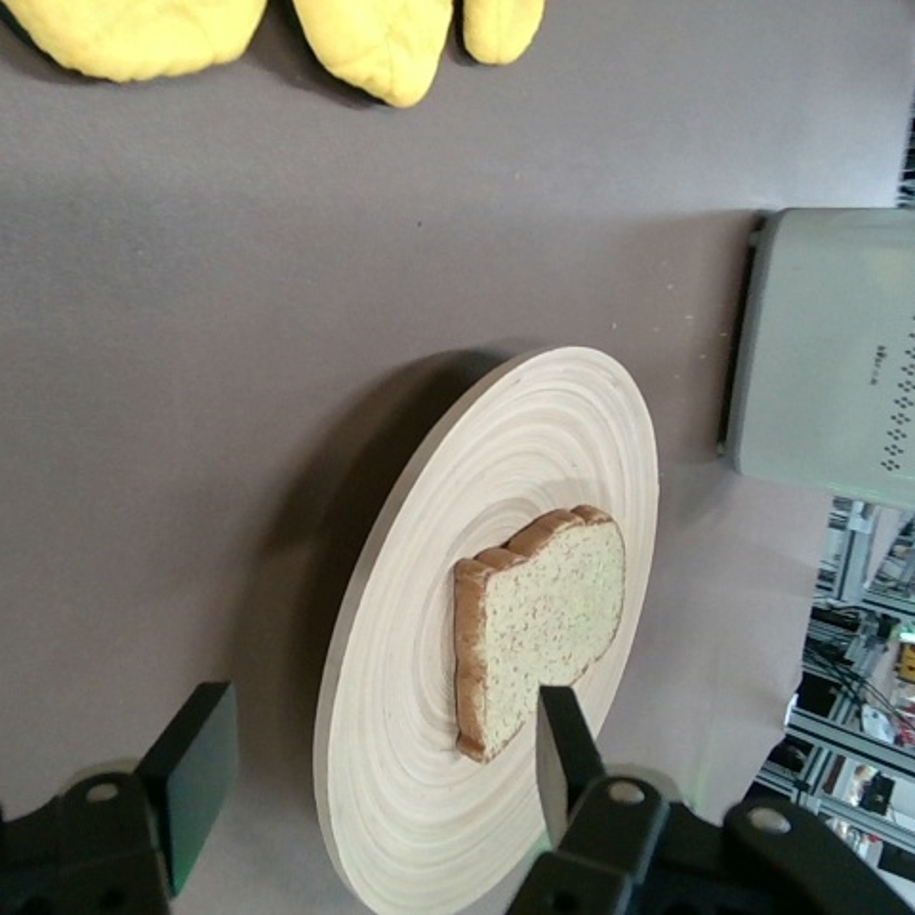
end effector lateral offset to the plate at (427,824) ... right: 0.3 inches
Fingers up or down in cam image for the plate at (427,824) ... down
